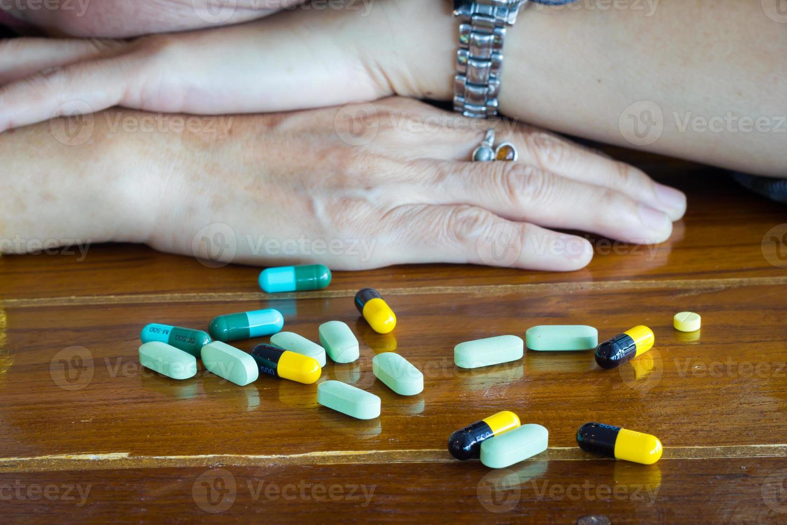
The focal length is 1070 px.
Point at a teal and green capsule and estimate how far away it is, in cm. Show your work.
Pixel: (246, 325)
Endpoints: (207, 330), (283, 320)
Span in pixels = √((283 - 207)² + (330 - 320)²) = 77 px
Actual span ≈ 2.1 cm
Distance = focal length × actual span / span in pixels = 1070 × 2.1 / 77 = 29.2 cm
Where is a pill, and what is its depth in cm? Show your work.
Pixel: (619, 443)
Endpoints: (577, 434), (661, 452)
Span in pixels = √((661 - 577)² + (452 - 434)²) = 86 px
Actual span ≈ 1.9 cm
Distance = focal length × actual span / span in pixels = 1070 × 1.9 / 86 = 23.6 cm
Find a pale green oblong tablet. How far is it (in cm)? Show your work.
Pixel: (514, 445)
Endpoints: (481, 458), (549, 433)
Span in pixels = √((549 - 481)² + (458 - 433)²) = 72 px
Actual span ≈ 1.6 cm
Distance = focal length × actual span / span in pixels = 1070 × 1.6 / 72 = 23.8 cm
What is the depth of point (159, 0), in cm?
34.1
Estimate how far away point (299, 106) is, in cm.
35.0
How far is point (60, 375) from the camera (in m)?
0.28
